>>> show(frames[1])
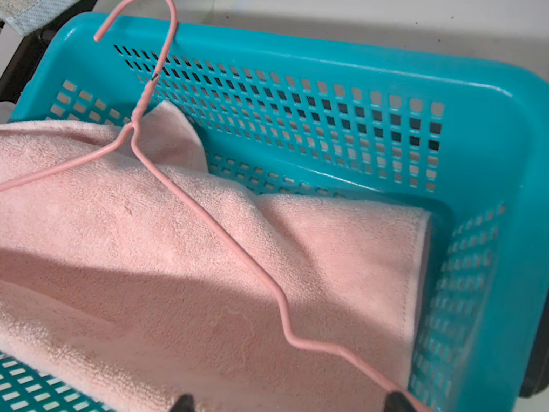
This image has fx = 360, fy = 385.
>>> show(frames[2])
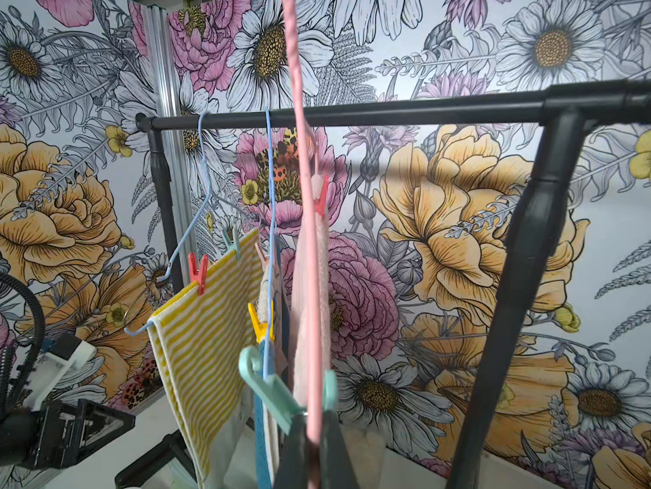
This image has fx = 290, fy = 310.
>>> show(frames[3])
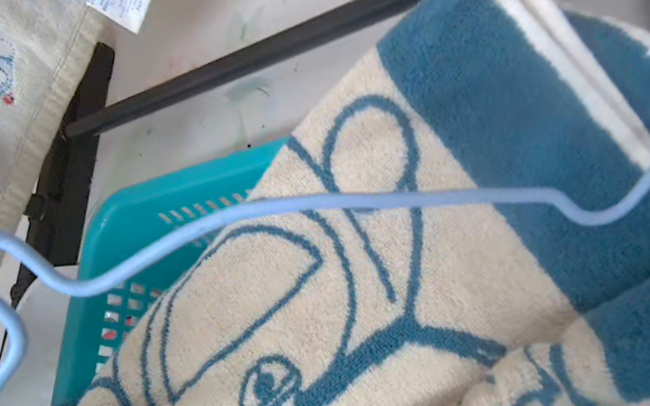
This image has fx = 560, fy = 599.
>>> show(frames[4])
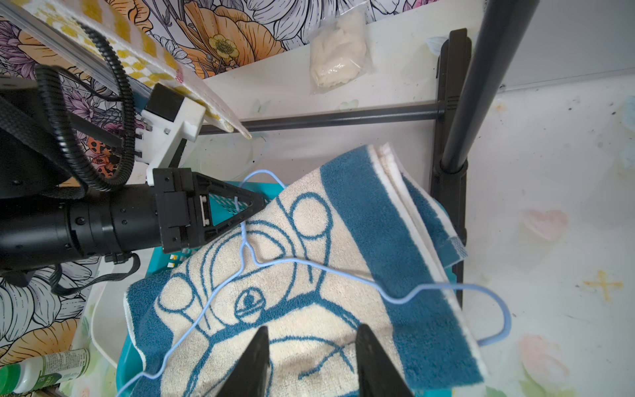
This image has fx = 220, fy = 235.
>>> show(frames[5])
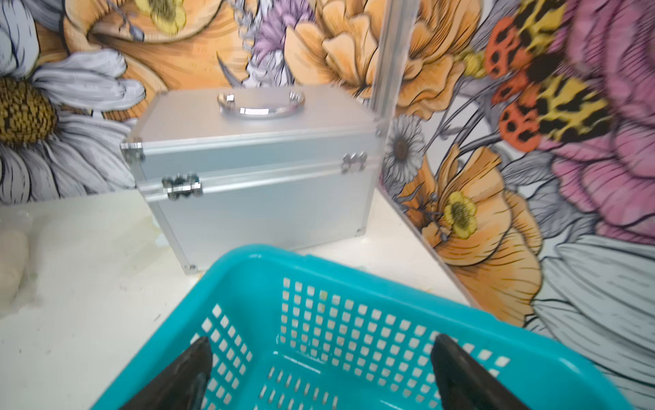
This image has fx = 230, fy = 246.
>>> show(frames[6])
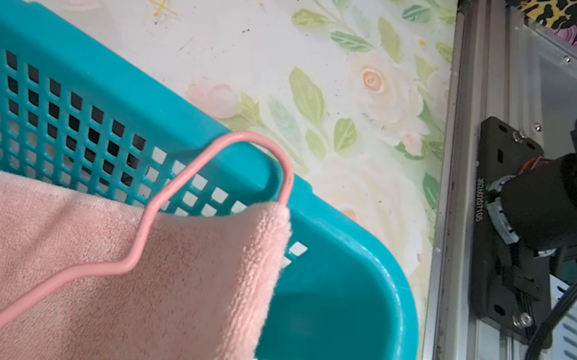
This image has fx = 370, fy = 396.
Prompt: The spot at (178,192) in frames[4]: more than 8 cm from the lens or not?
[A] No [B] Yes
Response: B

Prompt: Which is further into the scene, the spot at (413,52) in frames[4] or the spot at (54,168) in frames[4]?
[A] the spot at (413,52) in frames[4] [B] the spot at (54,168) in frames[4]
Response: A

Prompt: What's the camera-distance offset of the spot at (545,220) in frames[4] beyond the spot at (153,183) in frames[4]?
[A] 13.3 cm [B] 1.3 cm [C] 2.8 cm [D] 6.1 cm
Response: D

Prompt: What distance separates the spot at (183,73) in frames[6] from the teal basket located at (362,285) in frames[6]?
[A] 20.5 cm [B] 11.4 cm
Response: A

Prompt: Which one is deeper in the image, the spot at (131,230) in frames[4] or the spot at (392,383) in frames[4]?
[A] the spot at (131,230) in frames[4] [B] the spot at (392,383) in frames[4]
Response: A

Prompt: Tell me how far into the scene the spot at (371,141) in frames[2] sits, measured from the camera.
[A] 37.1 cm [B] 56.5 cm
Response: B

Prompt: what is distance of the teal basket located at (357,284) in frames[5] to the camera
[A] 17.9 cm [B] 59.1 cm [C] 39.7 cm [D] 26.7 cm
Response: A

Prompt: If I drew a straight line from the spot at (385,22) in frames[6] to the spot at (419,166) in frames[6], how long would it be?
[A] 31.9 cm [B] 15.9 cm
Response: B

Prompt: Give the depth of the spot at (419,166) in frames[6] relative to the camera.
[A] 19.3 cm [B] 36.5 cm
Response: B

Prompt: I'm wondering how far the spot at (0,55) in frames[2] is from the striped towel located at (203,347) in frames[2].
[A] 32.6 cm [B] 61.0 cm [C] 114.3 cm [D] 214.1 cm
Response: B

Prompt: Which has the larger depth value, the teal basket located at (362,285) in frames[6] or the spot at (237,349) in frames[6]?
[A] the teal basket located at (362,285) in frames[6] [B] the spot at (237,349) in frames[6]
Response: A

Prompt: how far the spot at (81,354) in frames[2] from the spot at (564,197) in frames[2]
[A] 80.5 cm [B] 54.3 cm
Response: B

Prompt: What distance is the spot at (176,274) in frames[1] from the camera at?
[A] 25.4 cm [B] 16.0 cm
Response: A

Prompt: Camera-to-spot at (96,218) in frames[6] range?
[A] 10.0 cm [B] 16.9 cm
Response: B

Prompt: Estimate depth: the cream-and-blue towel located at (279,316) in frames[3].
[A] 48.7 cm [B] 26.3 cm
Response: B

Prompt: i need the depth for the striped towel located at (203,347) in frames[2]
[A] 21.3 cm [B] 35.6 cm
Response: B

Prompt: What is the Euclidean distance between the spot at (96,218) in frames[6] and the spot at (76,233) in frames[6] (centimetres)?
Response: 1.1 cm

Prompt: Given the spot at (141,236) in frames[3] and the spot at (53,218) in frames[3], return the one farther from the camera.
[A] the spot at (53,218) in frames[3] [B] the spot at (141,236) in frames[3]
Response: A

